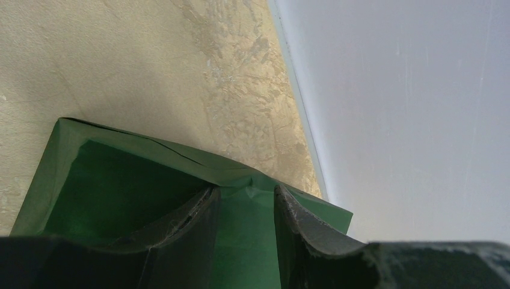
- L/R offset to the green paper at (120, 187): 6 cm left
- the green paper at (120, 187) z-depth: 13 cm
